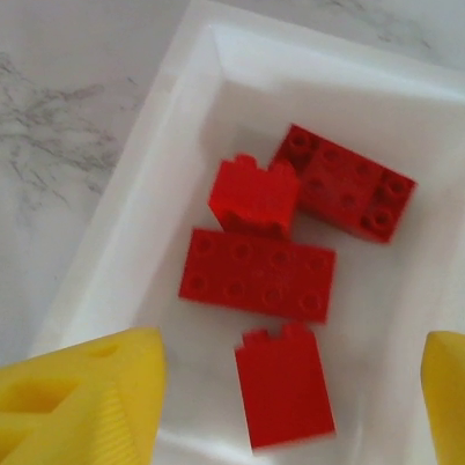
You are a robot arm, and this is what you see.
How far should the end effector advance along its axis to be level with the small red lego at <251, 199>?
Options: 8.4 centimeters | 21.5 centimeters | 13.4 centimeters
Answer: 8.4 centimeters
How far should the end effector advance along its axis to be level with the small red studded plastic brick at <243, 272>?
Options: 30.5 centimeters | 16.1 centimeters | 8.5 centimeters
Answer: 8.5 centimeters
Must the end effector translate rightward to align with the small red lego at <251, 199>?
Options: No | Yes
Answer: No
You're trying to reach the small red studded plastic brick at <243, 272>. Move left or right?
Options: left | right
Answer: left
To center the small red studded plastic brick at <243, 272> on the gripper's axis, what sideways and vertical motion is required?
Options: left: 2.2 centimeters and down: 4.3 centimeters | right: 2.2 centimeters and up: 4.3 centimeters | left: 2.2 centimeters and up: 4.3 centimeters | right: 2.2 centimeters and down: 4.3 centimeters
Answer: left: 2.2 centimeters and down: 4.3 centimeters
